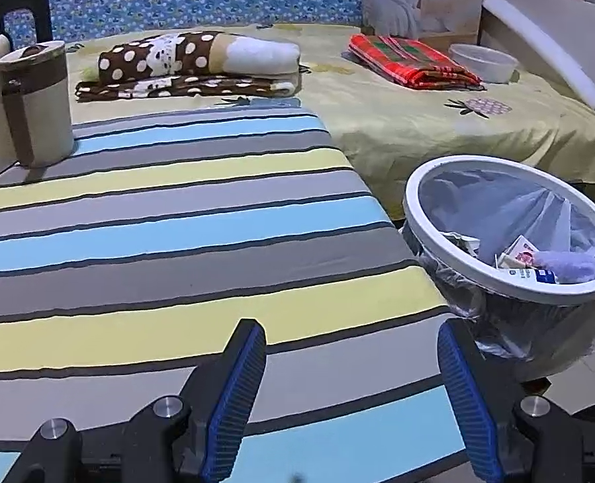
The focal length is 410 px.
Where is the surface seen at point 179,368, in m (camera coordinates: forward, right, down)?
(0.231, -0.073, 0.076)

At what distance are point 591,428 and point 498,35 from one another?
1.549m

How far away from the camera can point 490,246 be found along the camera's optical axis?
1.556ft

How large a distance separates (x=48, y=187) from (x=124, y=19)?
121.0 centimetres

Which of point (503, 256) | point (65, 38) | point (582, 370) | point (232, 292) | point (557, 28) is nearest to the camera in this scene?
point (232, 292)

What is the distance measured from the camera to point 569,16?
912mm

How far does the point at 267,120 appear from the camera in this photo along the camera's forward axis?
527mm

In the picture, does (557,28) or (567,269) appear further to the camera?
(557,28)

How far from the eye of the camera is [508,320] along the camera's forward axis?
0.312m

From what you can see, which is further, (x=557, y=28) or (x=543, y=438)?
(x=557, y=28)

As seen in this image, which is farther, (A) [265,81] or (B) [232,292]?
(A) [265,81]

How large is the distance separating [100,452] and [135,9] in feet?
5.181

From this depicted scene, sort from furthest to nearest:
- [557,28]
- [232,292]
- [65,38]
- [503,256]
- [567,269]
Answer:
[65,38] > [557,28] > [503,256] > [567,269] > [232,292]

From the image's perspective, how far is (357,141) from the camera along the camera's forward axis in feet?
2.330

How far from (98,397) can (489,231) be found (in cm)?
45.9

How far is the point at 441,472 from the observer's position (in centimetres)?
17.9

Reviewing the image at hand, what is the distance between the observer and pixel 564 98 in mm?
970

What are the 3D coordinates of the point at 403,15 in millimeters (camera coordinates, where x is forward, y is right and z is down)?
(1228, 349, -788)

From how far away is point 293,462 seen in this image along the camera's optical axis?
18.8 centimetres

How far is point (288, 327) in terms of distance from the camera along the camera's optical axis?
0.854ft

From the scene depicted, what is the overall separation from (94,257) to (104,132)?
26.3 centimetres

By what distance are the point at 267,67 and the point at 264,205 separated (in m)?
0.547

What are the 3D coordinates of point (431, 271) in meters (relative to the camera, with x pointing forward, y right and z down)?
(0.337, 0.114, 0.027)
